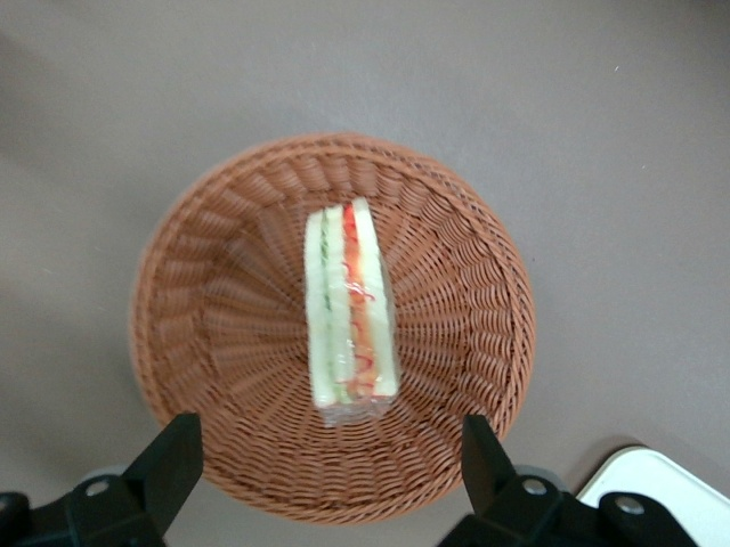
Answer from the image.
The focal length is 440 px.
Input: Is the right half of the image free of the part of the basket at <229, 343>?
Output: yes
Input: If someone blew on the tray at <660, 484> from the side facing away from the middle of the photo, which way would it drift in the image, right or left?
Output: left
